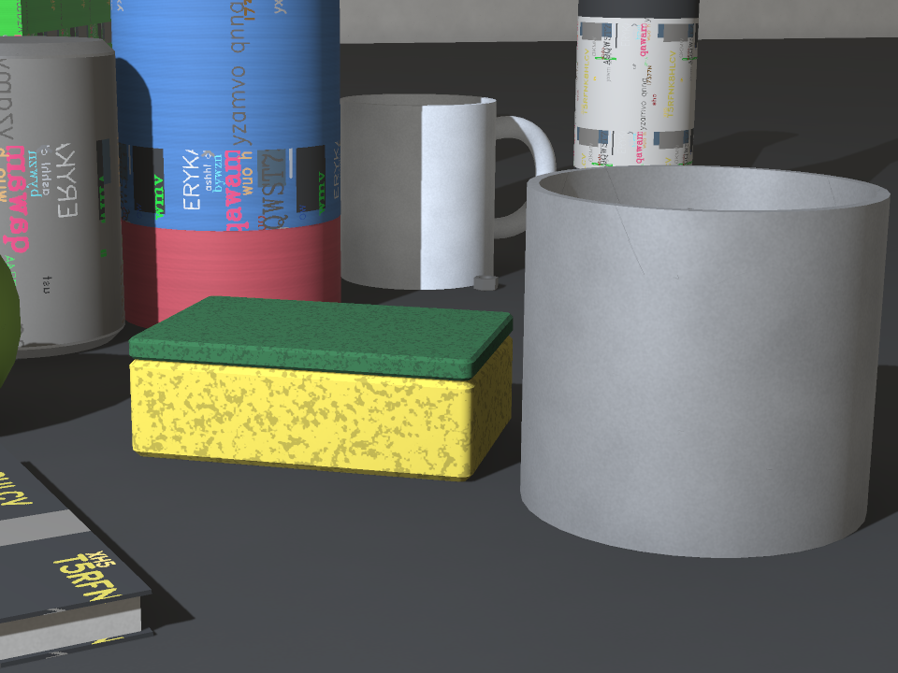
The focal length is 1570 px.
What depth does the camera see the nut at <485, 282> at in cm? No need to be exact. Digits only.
68

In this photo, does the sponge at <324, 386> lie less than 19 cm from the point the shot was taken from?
no

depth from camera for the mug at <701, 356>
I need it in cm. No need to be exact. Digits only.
36

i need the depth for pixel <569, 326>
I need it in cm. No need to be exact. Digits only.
38

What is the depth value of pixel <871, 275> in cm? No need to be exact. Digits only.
37

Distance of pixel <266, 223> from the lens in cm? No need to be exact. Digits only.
59

